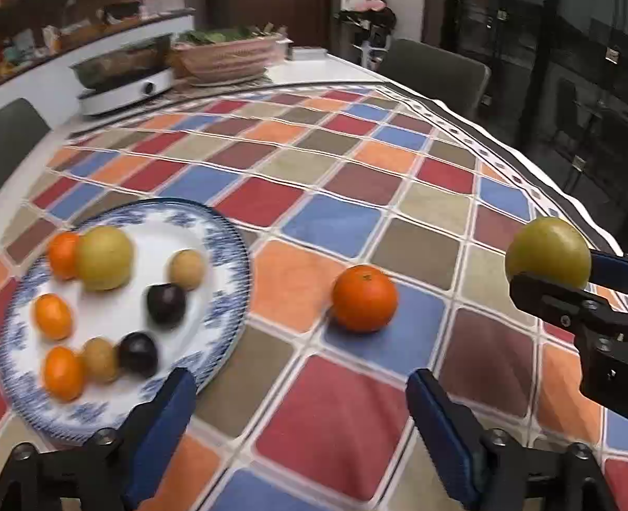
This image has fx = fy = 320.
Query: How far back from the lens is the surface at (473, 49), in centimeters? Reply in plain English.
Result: In camera coordinates, the surface at (473, 49) has a depth of 134.0 centimetres.
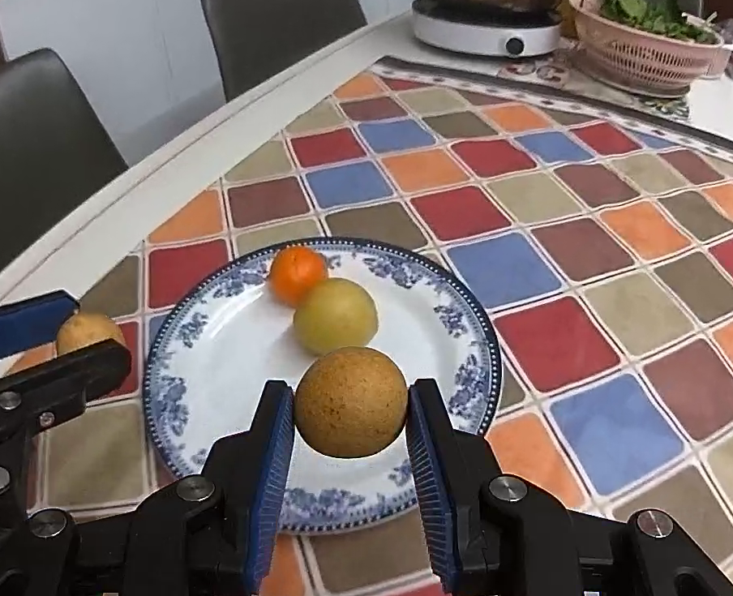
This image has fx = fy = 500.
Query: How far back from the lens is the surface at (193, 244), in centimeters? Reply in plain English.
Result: In camera coordinates, the surface at (193, 244) has a depth of 40.0 centimetres.
